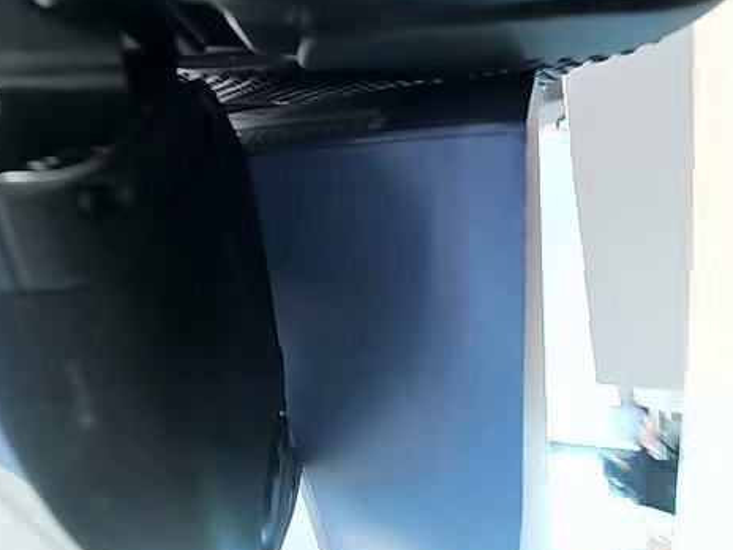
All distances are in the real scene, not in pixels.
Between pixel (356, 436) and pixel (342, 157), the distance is 5.4 centimeters.
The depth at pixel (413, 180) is 6.7 centimeters.
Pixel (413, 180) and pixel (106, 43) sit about 4.0 centimeters from each other.
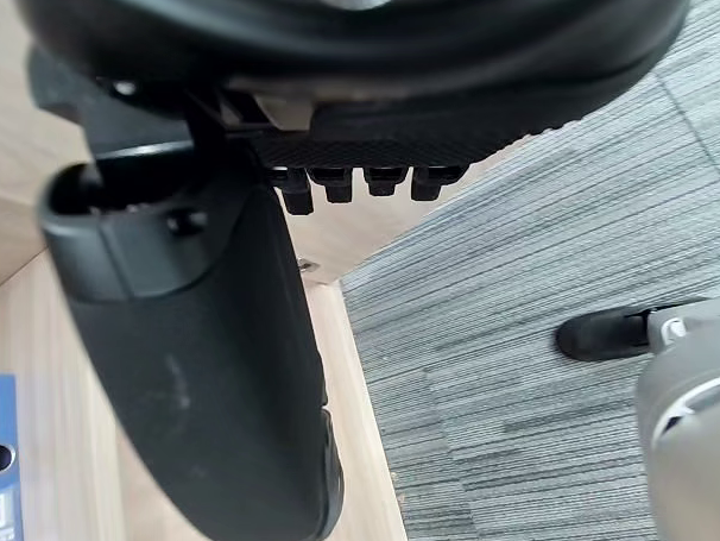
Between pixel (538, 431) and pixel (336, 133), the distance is 59.6 centimeters.
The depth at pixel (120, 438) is 27.5 centimeters.
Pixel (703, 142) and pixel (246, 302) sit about 67.6 centimeters from each other.
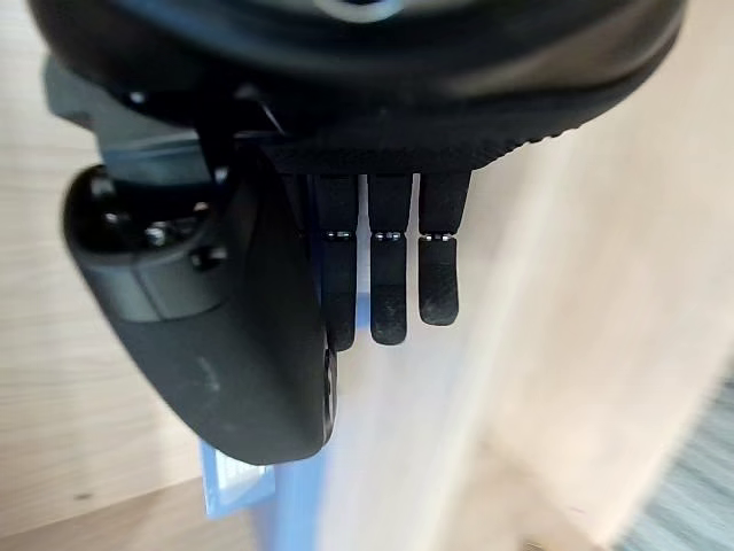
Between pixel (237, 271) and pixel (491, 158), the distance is 6.6 centimeters.
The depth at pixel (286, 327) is 6.3 centimeters.
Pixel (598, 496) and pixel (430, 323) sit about 55.0 centimeters from each other.
